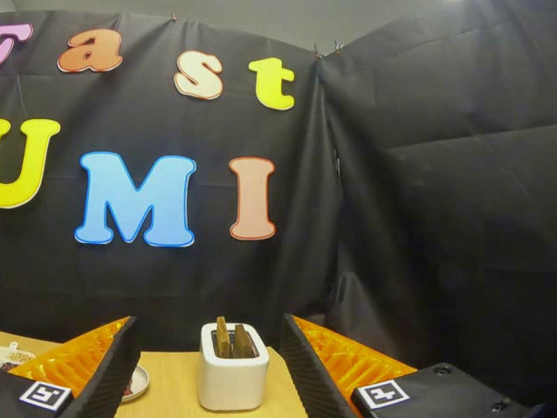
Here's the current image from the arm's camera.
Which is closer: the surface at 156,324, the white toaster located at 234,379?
The white toaster located at 234,379 is closest.

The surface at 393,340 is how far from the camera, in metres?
The camera is 0.833 metres from the surface at 393,340.

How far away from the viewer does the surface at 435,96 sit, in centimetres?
Estimated at 78.1 centimetres.

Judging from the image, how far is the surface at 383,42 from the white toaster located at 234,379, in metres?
Roughly 1.347 metres in a straight line.

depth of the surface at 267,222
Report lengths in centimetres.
Approximately 106.3 centimetres.

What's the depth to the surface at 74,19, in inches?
The camera is 29.6 inches from the surface at 74,19.

